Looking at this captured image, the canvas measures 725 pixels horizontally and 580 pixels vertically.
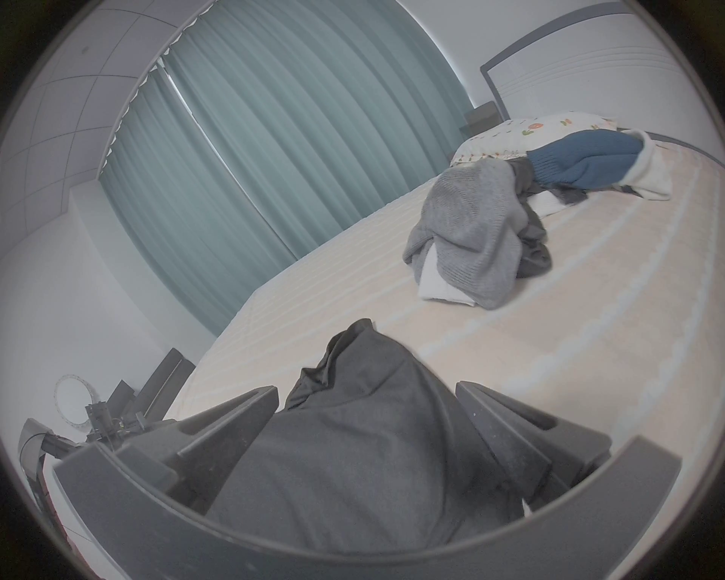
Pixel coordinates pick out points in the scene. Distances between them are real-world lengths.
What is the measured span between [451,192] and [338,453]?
0.310 metres

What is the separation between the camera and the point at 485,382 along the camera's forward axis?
0.453 feet

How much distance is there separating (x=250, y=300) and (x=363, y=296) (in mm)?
1062

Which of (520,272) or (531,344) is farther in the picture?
(520,272)

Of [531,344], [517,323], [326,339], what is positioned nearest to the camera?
[531,344]

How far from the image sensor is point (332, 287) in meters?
0.487

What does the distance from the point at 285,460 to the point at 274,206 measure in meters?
1.492

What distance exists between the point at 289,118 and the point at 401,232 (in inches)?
48.09

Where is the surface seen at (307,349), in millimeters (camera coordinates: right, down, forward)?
(-96, 105, 330)

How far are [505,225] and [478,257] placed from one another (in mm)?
45

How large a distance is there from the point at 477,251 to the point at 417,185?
127.6 cm

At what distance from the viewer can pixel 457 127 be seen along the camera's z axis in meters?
1.051

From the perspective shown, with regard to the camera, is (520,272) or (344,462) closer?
(344,462)

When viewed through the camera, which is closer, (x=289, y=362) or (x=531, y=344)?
(x=531, y=344)

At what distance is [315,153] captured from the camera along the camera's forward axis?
3.641 ft

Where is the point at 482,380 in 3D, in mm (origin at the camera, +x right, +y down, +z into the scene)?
(102, 76, 141)

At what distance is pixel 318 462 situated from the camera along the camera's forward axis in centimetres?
14.6

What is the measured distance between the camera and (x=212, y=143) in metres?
1.007

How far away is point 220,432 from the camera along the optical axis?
47 millimetres

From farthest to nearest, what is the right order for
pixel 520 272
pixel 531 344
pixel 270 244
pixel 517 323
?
pixel 270 244, pixel 520 272, pixel 517 323, pixel 531 344

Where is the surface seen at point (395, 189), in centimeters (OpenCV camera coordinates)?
(23.1, -69.0, 123.3)

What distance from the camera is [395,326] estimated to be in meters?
0.256

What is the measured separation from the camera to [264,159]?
1.114 metres
